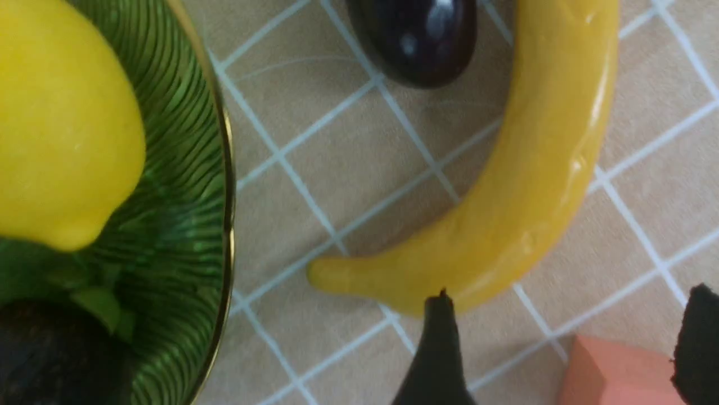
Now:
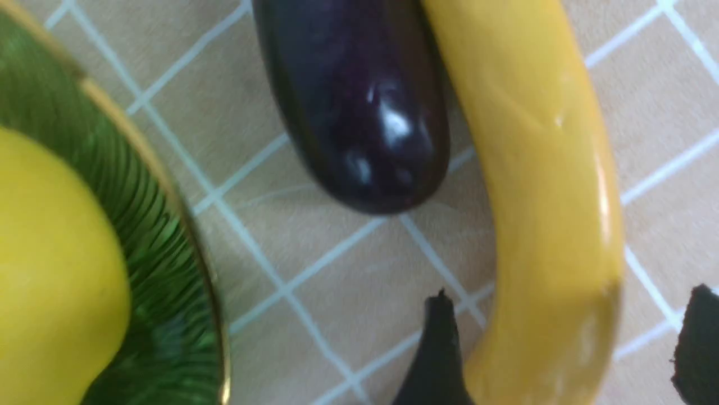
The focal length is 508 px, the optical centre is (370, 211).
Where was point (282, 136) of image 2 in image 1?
[280, 15]
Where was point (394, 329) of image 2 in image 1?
[372, 188]
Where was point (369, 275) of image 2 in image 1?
[352, 141]
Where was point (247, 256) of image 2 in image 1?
[246, 124]
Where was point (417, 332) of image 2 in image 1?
[391, 190]
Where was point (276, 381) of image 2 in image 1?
[268, 236]
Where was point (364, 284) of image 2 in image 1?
[348, 149]
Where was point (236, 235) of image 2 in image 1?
[237, 105]
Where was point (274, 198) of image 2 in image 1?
[272, 72]
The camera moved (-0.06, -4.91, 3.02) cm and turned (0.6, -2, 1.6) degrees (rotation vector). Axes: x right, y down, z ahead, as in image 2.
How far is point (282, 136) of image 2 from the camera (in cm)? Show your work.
In image 1: (280, 15)
Lens distortion: small
With the camera's turn undone = (280, 15) rotated by (-0.6, 2, -1.6) degrees = (293, 24)
Parallax in y = 24 - 136 = -112 px
Pixels from centre = 24 - 211 = -187 px
Depth = (focal length * move down - pixels from centre * move ahead) / parallax = (508 * (-4.91) - (-187) * 3.02) / (-112) = (-2494.28 - (-564.74)) / (-112) = -1929.54 / (-112) = 17.2 cm
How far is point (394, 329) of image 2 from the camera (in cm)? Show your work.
In image 1: (372, 188)
Lens distortion: small
With the camera's turn undone = (372, 188) rotated by (-0.6, 2, -1.6) degrees = (389, 193)
Parallax in y = 193 - 329 = -136 px
Pixels from centre = 193 - 211 = -18 px
Depth = (focal length * move down - pixels from centre * move ahead) / parallax = (508 * (-4.91) - (-18) * 3.02) / (-136) = (-2494.28 - (-54.36)) / (-136) = -2439.92 / (-136) = 17.9 cm
